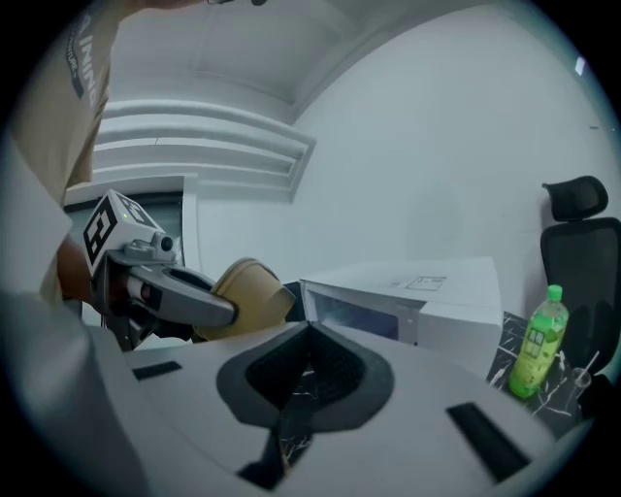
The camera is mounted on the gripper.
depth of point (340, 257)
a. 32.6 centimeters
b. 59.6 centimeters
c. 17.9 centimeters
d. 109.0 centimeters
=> d.
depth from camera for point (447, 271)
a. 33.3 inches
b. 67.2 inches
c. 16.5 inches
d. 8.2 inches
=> d.
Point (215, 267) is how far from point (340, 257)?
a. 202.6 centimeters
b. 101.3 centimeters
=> b.
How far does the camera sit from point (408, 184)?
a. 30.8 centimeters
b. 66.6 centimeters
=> b.
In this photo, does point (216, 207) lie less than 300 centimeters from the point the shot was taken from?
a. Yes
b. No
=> a.
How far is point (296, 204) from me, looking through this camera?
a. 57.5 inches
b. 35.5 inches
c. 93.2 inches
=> a.
